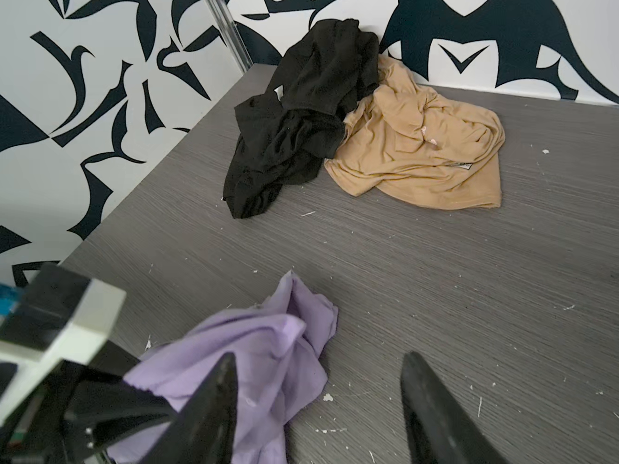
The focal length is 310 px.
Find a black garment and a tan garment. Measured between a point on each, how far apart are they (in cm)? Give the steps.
Black garment: at (328, 75), depth ≈ 53.6 cm
Tan garment: at (414, 133), depth ≈ 50.8 cm
Offset in the image plane ≈ 17.2 cm
Depth offset = 53.6 - 50.8 = 2.8 cm
Total distance = sqrt(offset in the image plane^2 + depth offset^2) = sqrt(17.2^2 + 2.8^2) = 17.4 cm
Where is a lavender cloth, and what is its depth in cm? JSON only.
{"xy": [278, 335], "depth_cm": 30.0}
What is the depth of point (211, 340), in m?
0.28
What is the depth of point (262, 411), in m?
0.27
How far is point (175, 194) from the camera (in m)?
0.64
